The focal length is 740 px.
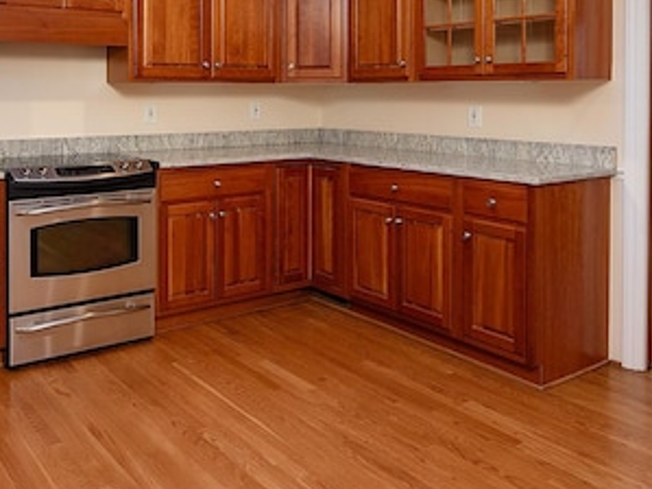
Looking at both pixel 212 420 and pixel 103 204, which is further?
pixel 103 204

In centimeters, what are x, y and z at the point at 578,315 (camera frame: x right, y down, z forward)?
(114, 31, 367)

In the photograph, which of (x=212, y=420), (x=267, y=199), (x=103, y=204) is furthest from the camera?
(x=267, y=199)

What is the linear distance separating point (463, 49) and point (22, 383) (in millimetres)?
2763

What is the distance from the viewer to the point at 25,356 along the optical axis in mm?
3376

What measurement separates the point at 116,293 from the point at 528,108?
93.0 inches

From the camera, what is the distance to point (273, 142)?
4919 mm

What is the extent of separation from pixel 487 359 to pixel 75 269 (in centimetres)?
202

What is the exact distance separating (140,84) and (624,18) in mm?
2578

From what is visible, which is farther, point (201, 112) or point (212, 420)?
point (201, 112)

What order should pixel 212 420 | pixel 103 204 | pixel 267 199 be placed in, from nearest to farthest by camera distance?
pixel 212 420, pixel 103 204, pixel 267 199

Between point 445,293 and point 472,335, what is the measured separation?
23 cm

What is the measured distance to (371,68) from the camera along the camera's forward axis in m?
4.40

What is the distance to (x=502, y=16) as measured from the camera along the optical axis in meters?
3.74

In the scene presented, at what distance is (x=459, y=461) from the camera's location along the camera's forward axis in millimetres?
2798

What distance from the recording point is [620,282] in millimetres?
3801

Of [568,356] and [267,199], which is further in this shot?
[267,199]

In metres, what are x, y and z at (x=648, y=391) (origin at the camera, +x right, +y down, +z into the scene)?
(1.37, 0.62, 3.54)

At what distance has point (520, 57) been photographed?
3705mm

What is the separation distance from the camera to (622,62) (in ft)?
11.8

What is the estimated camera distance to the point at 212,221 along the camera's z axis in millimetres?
4086

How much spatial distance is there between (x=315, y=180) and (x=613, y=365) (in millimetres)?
1823

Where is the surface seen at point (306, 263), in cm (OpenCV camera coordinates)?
(-14, 10, 460)
